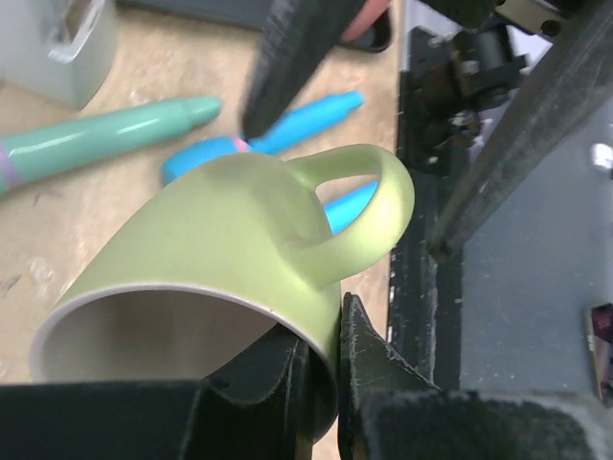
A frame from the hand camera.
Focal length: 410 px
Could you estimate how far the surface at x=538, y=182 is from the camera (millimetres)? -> About 616 mm.
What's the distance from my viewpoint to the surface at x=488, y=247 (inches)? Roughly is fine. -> About 21 in.
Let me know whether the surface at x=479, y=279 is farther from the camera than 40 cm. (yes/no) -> Yes.
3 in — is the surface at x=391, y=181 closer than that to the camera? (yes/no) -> No.
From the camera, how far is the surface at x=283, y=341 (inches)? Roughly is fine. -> About 4 in.
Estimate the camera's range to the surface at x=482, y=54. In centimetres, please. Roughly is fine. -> About 42 cm.
